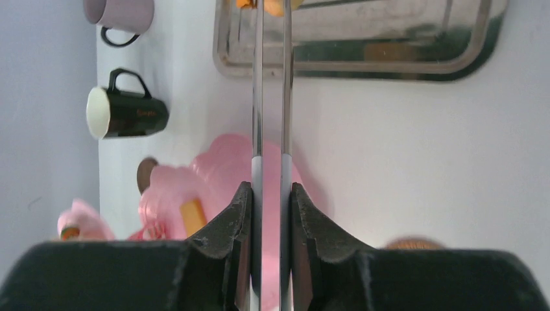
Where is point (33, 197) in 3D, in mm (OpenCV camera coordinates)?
(-592, 103, 671)

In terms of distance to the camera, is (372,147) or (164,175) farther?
(164,175)

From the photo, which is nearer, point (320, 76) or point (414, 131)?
point (414, 131)

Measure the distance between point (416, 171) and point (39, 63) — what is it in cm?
81.3

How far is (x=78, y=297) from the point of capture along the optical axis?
31 mm

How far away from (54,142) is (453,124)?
0.835 metres

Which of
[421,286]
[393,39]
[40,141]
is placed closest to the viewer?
[421,286]

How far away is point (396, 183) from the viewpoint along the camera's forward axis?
297mm

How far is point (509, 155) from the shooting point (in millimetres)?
240

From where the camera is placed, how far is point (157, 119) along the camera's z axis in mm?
498

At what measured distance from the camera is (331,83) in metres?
0.331

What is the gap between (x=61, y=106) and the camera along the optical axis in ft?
2.251

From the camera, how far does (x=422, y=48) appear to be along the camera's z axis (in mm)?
272

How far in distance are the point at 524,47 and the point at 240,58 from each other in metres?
0.320

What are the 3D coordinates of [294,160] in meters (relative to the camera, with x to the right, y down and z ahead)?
(0.023, 0.006, 0.368)

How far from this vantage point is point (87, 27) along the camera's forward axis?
706 mm

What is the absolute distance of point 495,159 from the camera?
246mm

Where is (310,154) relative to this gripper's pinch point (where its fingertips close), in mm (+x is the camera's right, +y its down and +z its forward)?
(44, -18, 205)

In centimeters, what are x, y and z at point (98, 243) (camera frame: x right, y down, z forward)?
(-2.2, 1.1, 3.5)

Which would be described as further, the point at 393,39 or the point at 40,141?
the point at 40,141

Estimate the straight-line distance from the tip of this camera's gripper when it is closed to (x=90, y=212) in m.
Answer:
0.195

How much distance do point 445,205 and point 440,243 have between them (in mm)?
39

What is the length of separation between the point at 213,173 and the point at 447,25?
34.8 centimetres

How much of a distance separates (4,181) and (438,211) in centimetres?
85.1

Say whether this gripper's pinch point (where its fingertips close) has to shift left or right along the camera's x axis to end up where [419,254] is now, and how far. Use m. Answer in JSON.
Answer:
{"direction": "right", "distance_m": 0.019}

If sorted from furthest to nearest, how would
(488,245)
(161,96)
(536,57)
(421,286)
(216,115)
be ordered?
(161,96) > (216,115) > (488,245) > (536,57) > (421,286)

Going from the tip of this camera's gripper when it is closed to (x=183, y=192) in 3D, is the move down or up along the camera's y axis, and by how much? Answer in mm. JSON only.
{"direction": "down", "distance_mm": 27}
